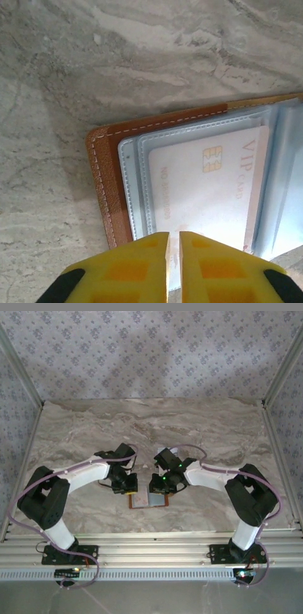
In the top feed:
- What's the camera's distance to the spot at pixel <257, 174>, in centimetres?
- 11.6 cm
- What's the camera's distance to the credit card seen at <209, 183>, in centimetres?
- 10.8 cm
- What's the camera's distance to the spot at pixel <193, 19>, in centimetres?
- 8.5 cm
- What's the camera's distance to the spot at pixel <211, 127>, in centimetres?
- 9.8 cm
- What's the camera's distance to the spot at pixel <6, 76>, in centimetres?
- 7.8 cm
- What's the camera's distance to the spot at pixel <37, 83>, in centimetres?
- 8.1 cm
